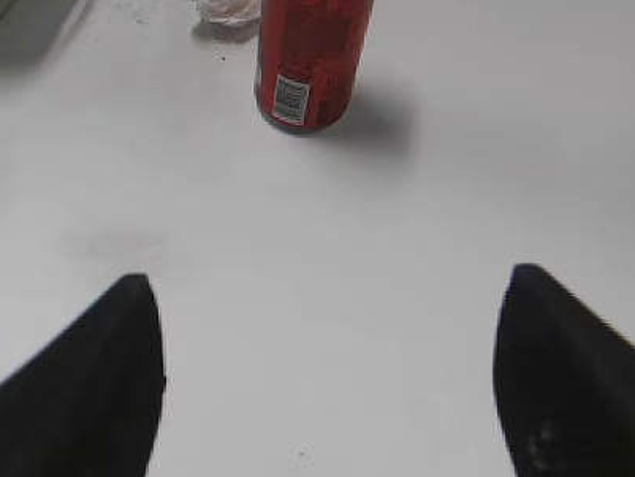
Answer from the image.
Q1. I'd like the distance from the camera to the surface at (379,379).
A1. 37.0 centimeters

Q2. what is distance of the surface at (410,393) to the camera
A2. 36.8 centimeters

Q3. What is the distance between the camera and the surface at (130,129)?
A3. 42.7 centimeters

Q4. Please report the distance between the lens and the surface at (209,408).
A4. 35.4 centimeters

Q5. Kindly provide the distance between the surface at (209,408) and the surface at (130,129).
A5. 16.3 centimeters

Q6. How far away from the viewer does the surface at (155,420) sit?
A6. 12.0 centimeters

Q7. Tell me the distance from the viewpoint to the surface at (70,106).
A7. 43.0 centimeters

